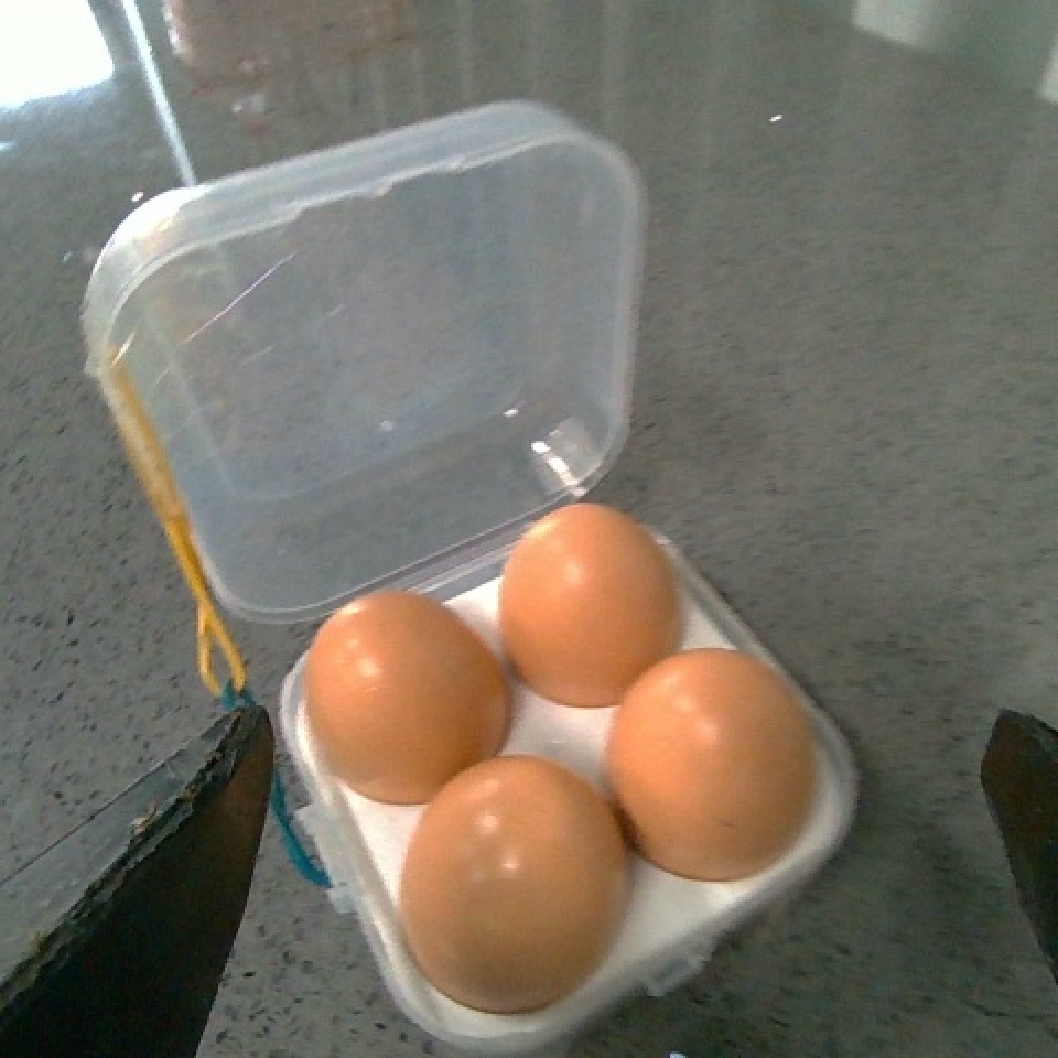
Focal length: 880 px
How wide is the brown egg, for grasping purposes?
0.041 m

How far away from the viewer does the box sit?
0.174 m

